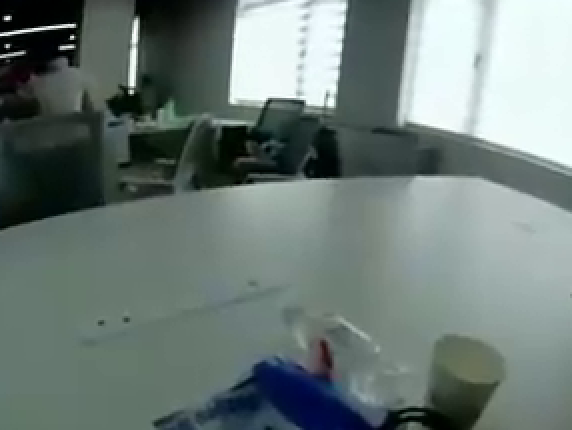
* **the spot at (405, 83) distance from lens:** 2.77 m
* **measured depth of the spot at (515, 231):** 0.81 m
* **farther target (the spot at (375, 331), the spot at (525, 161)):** the spot at (525, 161)
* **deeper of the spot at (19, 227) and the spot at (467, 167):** the spot at (467, 167)
